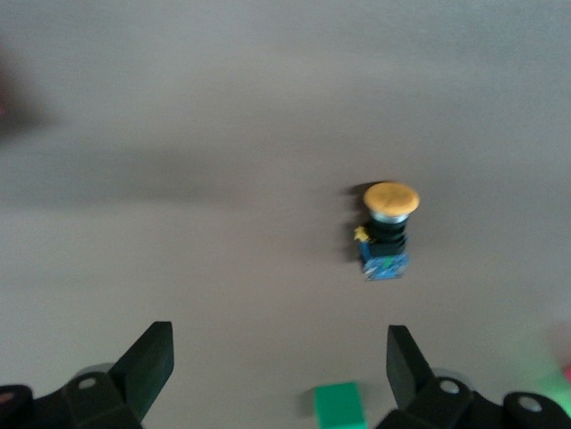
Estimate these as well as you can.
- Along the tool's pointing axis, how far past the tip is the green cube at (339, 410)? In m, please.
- About 0.221 m.
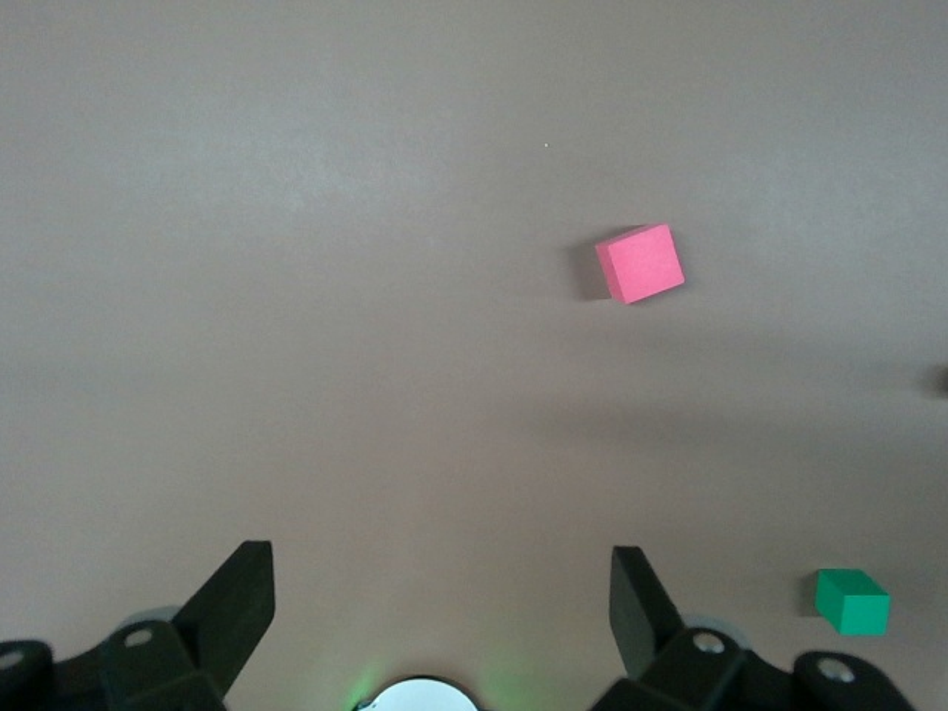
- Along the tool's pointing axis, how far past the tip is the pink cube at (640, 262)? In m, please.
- About 0.385 m.
